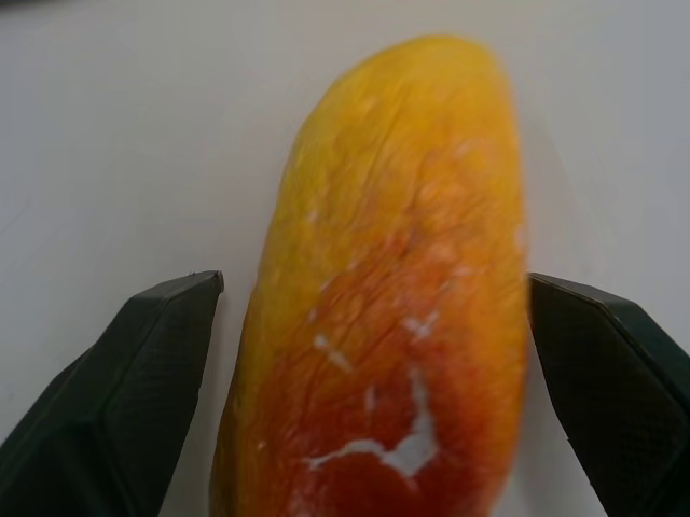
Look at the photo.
How far is the spot at (518, 219) from where the picture was taken, in millimeters? 77
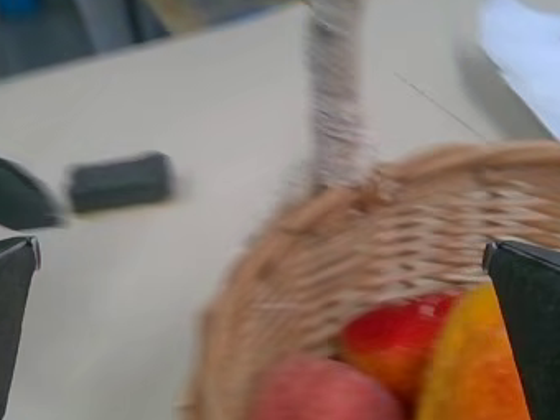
How far is the spot at (368, 338) from where the picture was taken, in millimeters? 232
